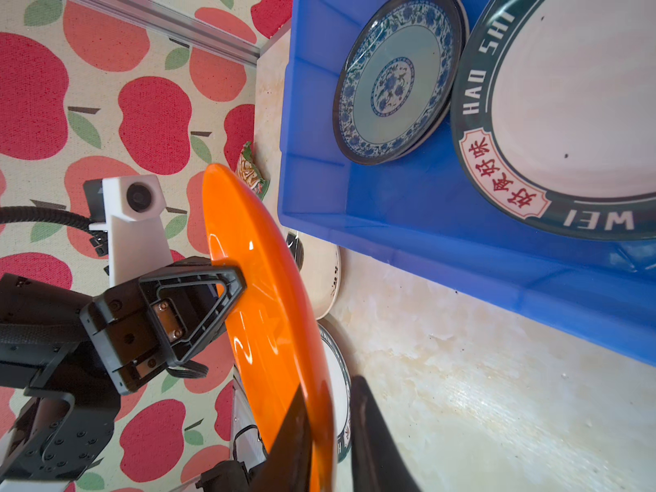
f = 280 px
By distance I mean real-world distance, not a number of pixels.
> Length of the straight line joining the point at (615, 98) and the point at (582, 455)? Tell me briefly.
Roughly 21.2cm in a straight line.
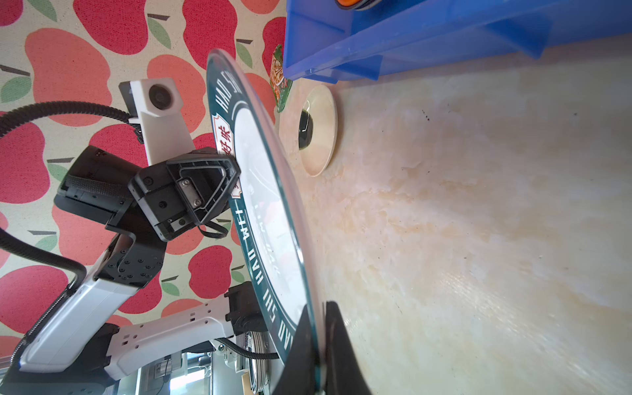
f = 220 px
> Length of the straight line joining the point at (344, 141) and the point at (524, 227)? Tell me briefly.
Roughly 23.7cm in a straight line.
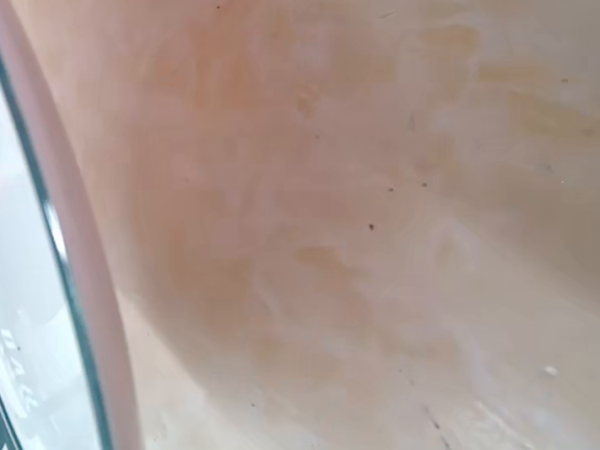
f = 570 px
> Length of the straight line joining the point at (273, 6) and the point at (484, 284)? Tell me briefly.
Roughly 10.2cm in a straight line.
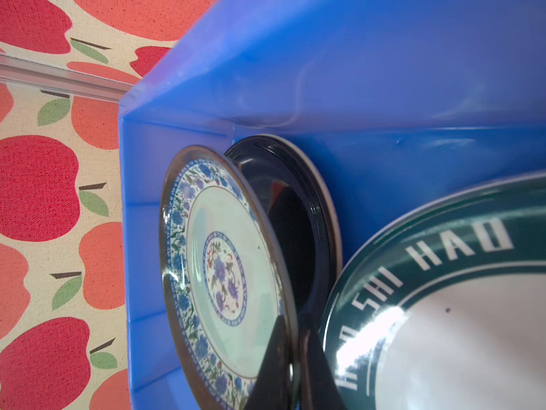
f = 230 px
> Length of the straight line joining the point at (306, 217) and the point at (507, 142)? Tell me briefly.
Roughly 9.1cm in a straight line.
